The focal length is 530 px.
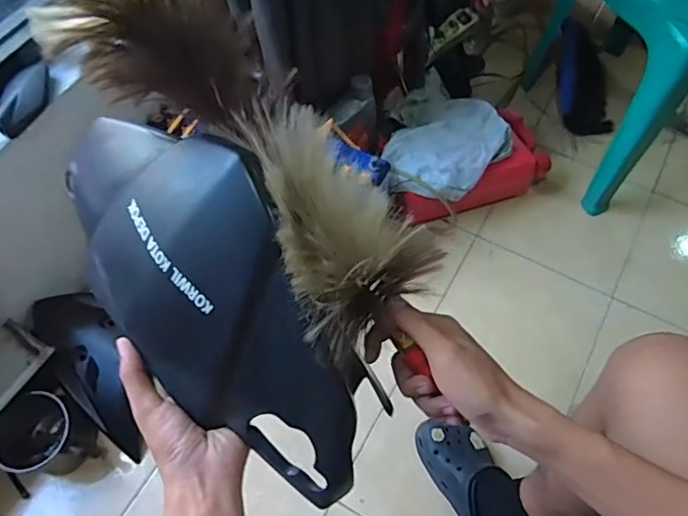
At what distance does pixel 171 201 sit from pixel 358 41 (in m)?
0.766

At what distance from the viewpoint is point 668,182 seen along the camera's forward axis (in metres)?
1.223

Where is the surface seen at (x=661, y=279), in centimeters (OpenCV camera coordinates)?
(65.9, 4.5, 107.5)

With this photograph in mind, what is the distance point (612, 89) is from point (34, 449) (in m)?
1.550

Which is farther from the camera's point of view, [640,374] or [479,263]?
[479,263]

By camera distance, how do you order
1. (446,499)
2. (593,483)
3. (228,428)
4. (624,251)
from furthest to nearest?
1. (624,251)
2. (446,499)
3. (228,428)
4. (593,483)

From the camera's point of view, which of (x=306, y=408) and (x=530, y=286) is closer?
(x=306, y=408)

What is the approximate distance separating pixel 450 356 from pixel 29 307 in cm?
93.1

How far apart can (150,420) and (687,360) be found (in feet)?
1.461

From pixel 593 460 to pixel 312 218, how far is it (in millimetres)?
263

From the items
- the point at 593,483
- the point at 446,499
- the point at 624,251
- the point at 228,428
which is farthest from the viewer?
the point at 624,251

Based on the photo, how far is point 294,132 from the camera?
390mm

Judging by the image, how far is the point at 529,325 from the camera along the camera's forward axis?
3.636 feet

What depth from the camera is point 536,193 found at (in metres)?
1.203

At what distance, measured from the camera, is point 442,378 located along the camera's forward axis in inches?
15.13

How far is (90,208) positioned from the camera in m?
0.541

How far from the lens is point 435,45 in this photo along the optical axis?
1.289 metres

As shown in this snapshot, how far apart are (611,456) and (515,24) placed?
140.1 cm

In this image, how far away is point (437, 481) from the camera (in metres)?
0.891

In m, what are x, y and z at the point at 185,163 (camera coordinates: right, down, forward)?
(-0.114, -0.068, 0.388)

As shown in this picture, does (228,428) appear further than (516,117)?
No

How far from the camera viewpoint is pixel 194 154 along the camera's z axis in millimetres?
384

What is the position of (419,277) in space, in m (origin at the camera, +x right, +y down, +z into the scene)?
(0.056, 0.015, 0.390)
